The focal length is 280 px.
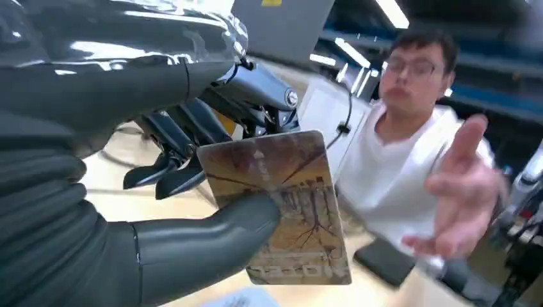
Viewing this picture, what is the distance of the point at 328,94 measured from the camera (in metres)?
0.525

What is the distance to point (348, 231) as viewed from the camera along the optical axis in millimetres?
533

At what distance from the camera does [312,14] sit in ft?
1.626

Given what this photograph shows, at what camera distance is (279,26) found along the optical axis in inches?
22.23

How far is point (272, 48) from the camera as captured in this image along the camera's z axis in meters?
0.569
